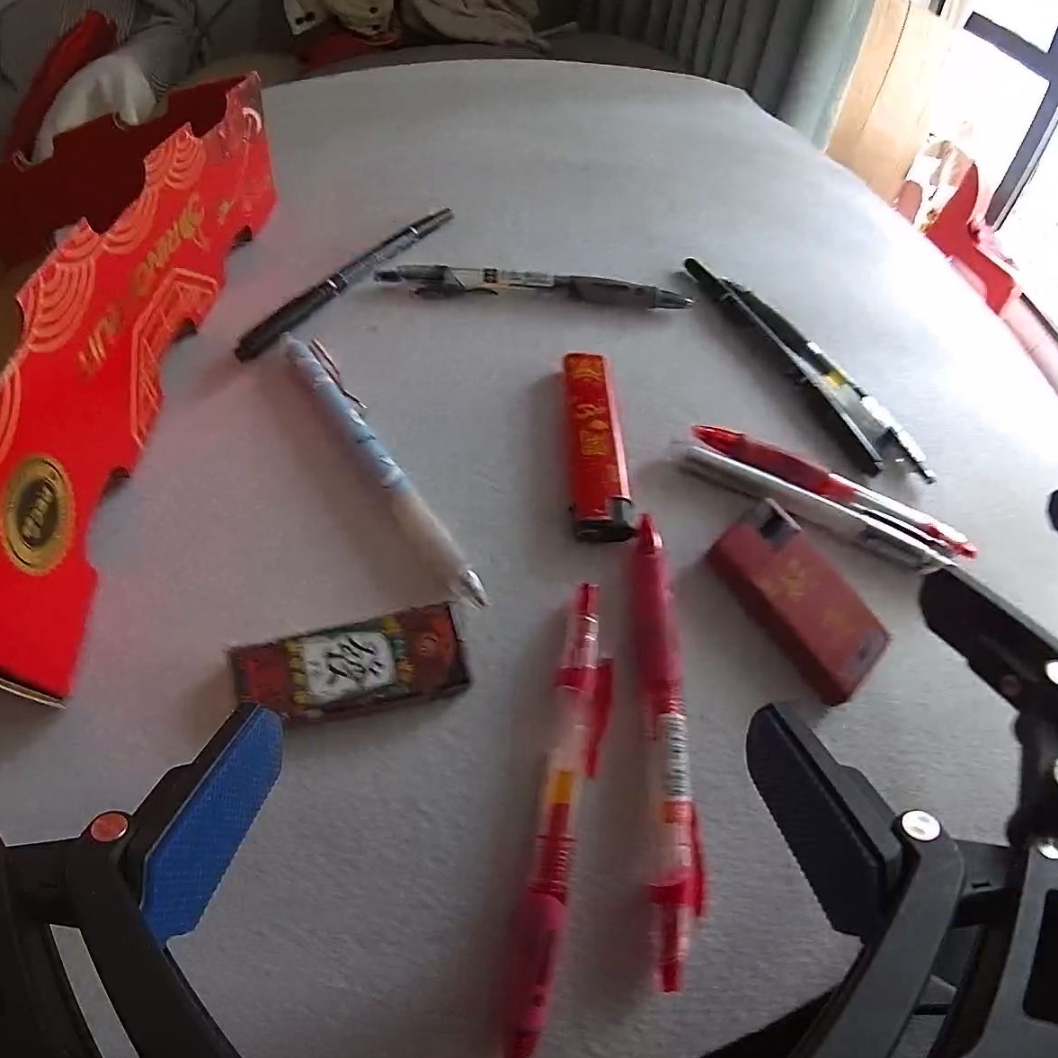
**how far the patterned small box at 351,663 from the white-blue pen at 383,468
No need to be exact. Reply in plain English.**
In the real scene, the patterned small box at 351,663 and the white-blue pen at 383,468 are separated by 6 centimeters, point to point.

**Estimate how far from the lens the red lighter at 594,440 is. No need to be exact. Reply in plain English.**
The red lighter at 594,440 is at a depth of 18 centimeters.

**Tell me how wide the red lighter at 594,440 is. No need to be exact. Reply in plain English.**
Width-wise, the red lighter at 594,440 comes in at 2 centimeters.

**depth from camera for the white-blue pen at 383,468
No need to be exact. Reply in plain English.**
The white-blue pen at 383,468 appears at a camera distance of 17 centimeters.

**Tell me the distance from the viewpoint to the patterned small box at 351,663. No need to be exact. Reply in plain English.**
The estimated depth of the patterned small box at 351,663 from the camera is 14 centimeters.

